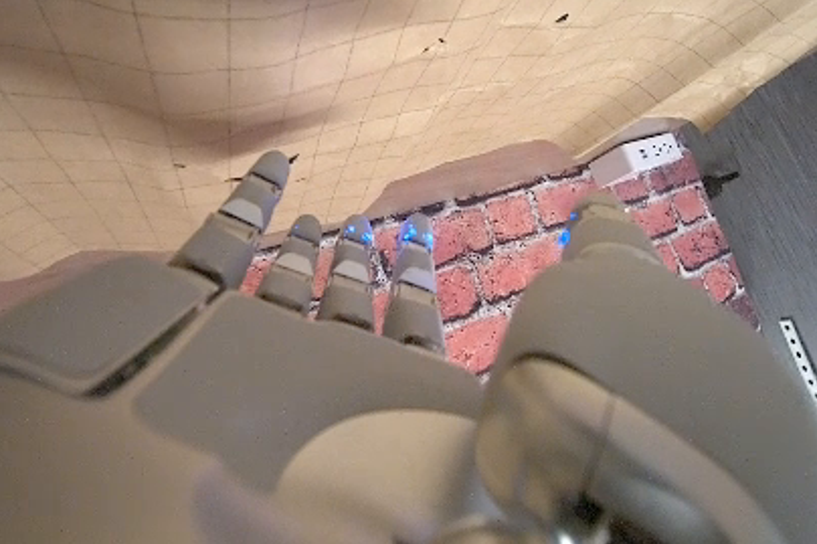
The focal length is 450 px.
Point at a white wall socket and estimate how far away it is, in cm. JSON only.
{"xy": [638, 156], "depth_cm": 71.3}
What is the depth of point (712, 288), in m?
0.819
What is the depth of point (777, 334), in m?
1.651
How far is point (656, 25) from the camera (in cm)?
30.7
